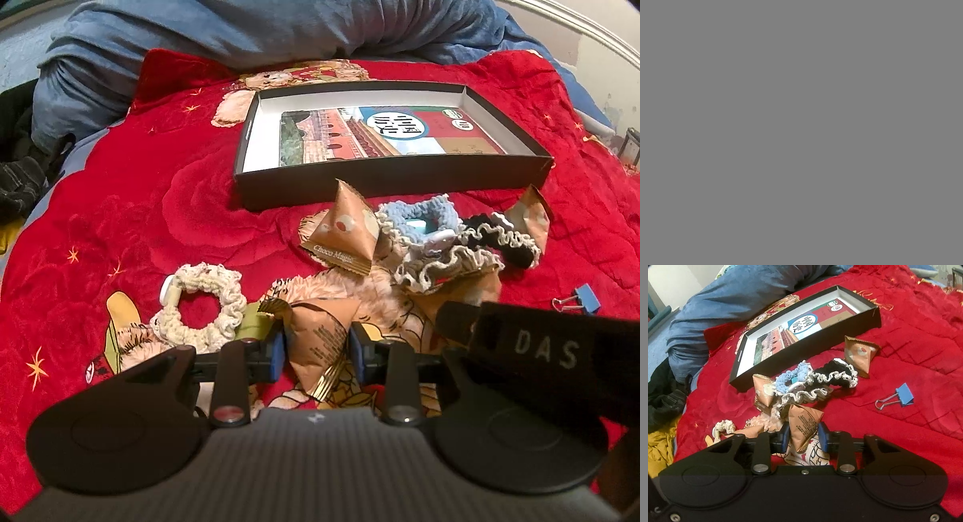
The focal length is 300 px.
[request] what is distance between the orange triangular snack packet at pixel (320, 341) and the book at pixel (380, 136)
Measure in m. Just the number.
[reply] 0.271
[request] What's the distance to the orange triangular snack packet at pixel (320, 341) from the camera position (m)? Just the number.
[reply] 0.134
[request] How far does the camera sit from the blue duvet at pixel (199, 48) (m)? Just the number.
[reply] 0.454
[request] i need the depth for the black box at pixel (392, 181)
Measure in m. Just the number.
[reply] 0.246
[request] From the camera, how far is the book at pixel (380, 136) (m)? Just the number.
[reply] 0.324
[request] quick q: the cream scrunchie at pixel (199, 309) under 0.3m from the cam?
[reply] yes
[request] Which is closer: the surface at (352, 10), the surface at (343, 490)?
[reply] surface at (343, 490)
